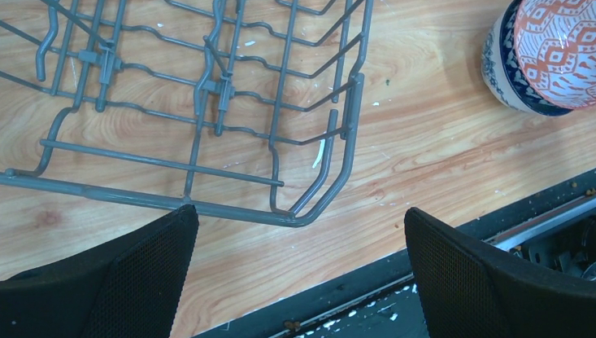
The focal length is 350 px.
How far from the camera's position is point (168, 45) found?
10.68 inches

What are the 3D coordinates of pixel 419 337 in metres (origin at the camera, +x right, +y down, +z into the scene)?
(0.114, 0.158, 0.326)

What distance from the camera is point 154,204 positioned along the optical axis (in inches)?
6.94

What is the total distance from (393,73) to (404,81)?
14 millimetres

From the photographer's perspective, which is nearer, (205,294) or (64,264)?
(64,264)

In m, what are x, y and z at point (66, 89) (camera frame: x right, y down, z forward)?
(-0.164, -0.056, 0.248)

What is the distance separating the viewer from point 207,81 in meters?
0.270

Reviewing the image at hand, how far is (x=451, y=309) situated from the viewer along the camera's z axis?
10.1 centimetres

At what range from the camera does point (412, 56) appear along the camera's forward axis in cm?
34.2

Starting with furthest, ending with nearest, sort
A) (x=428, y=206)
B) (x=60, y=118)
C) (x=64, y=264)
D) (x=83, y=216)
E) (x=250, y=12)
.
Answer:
(x=428, y=206) → (x=250, y=12) → (x=83, y=216) → (x=60, y=118) → (x=64, y=264)

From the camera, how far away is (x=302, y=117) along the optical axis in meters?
0.302

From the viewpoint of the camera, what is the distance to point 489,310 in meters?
0.081

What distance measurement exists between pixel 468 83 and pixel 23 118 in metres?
0.389

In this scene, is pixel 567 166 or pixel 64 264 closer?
pixel 64 264

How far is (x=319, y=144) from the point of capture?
0.306 meters

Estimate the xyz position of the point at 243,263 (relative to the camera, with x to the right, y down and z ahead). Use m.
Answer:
(-0.043, 0.075, 0.280)

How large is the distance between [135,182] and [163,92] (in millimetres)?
71

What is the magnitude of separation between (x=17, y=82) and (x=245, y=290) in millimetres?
214

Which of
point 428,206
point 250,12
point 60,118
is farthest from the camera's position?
point 428,206

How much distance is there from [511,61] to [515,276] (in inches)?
11.78

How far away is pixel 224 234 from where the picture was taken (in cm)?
27.6

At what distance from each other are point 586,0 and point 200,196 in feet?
1.242

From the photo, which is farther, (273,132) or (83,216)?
(273,132)
